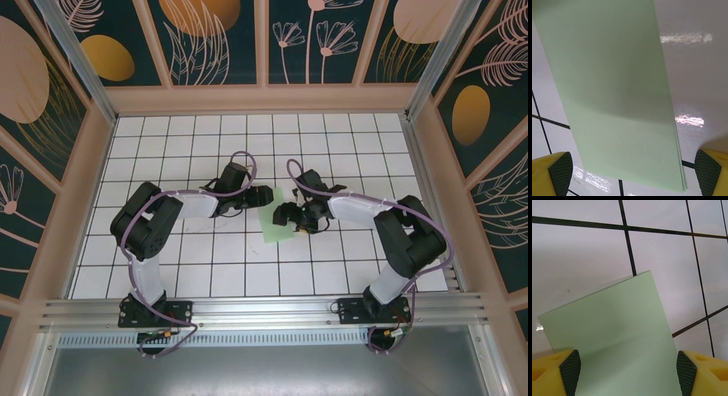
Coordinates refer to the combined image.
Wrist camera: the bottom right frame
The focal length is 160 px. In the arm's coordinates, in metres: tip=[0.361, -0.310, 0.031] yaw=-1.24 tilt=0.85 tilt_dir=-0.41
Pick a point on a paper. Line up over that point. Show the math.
Paper: at (614, 326)
Where the gripper would land: (608, 351)
Gap right in the picture ≈ 0.004 m
Gap up in the picture ≈ 0.017 m
Picture right, in the arm's axes = (cos(yaw), sin(yaw)) = (cos(-1.24), sin(-1.24)) = (0.325, -0.946)
Picture up, in the arm's axes = (-sin(yaw), cos(yaw)) = (0.946, 0.325)
Move = gap right · picture right + gap up · picture up = 0.004 · (0.325, -0.946) + 0.017 · (0.946, 0.325) = (0.017, 0.002) m
New position = tip + move = (0.361, -0.310) + (0.017, 0.002) = (0.378, -0.308) m
Distance to move = √(0.017² + 0.002²) = 0.017 m
Lined up already (within 0.02 m)? 0.017 < 0.02, so yes
